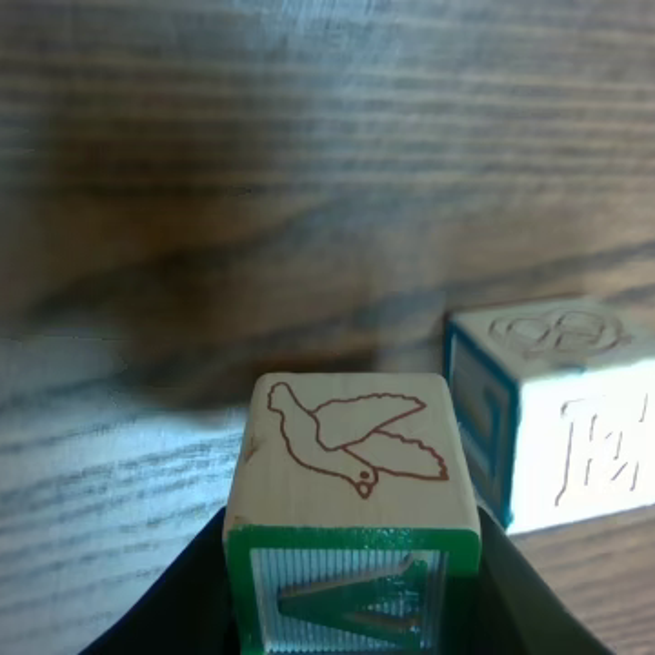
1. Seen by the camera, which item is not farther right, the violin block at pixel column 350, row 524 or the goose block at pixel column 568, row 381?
The violin block.
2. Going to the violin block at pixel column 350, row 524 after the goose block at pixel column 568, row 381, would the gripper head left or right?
Left.
